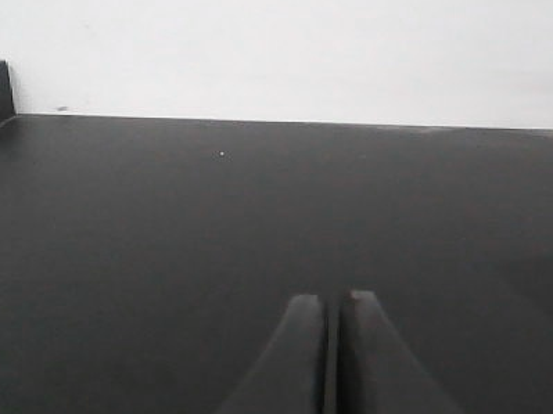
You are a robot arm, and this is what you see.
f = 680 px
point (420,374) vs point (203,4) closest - point (420,374)
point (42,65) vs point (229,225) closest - point (229,225)
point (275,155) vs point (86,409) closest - point (86,409)
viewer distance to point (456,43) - 32.2in
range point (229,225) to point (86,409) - 9.3in
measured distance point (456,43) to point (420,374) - 30.9in
